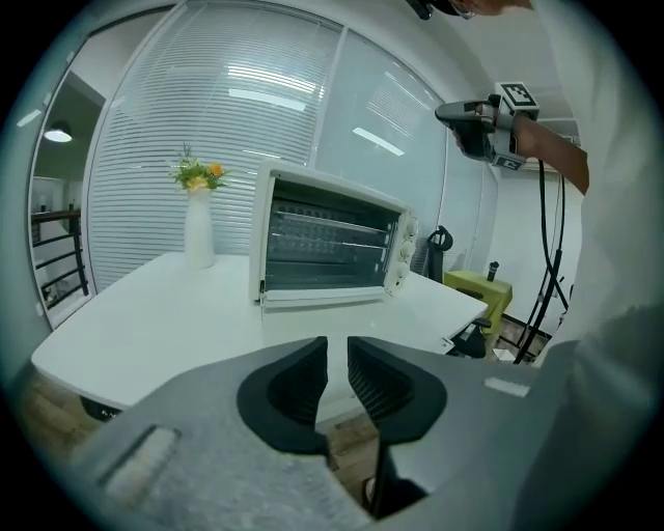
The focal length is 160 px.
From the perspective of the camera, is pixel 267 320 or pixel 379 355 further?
pixel 267 320

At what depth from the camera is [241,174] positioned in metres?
0.529

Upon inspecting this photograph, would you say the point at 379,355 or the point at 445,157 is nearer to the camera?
the point at 379,355

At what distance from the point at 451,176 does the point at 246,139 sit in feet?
5.163

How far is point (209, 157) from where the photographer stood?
17.69 inches

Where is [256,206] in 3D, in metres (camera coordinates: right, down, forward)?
(-0.129, -0.095, 0.238)

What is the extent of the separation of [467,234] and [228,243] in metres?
2.237

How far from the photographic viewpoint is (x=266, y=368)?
60 mm

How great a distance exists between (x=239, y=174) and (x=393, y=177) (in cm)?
82.0

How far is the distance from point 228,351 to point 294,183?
28.8 cm

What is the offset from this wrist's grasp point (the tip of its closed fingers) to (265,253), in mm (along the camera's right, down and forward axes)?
(-132, -71, 159)

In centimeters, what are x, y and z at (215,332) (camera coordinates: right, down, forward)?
(-18.7, 10.9, 20.1)

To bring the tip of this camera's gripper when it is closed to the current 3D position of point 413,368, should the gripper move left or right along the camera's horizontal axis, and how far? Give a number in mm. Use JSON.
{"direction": "right", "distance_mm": 27}

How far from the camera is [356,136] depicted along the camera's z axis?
67.3 centimetres

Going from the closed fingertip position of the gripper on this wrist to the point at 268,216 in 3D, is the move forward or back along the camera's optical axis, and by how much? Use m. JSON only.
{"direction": "forward", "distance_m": 0.141}

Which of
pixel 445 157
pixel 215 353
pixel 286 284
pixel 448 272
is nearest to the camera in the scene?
pixel 215 353

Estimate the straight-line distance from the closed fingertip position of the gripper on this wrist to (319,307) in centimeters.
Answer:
23.7

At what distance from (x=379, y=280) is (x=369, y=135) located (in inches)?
31.13

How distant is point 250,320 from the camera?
0.250 metres

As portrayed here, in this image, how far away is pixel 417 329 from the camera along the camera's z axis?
0.303 metres

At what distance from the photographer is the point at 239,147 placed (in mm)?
491

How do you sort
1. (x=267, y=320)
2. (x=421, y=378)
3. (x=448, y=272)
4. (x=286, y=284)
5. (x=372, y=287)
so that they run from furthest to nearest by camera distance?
(x=448, y=272) > (x=372, y=287) > (x=286, y=284) > (x=267, y=320) > (x=421, y=378)

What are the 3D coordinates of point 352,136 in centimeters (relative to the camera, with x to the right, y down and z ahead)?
(9.3, -64.7, 66.5)

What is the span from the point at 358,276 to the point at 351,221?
16.3cm

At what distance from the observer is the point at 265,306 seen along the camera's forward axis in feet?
0.947

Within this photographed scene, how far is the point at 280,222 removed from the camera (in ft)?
0.970

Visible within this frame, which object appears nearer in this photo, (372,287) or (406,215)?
(406,215)
